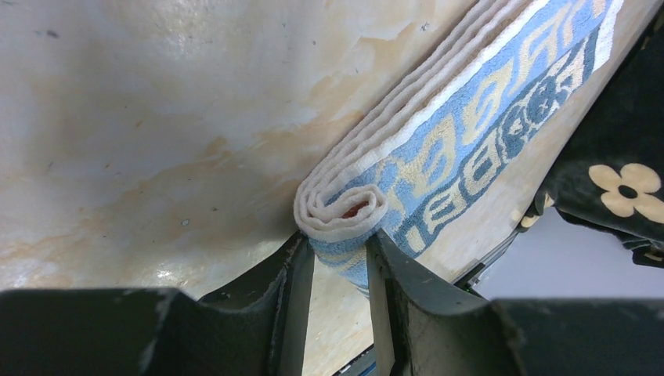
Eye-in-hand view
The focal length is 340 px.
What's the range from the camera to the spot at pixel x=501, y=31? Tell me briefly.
13.4 cm or so.

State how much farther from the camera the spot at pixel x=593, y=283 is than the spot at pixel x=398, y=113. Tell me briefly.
Roughly 57.4 cm farther from the camera.

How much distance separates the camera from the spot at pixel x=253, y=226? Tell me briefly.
Its depth is about 12.4 cm.

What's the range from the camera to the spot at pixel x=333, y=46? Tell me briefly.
The depth is 10.3 cm.

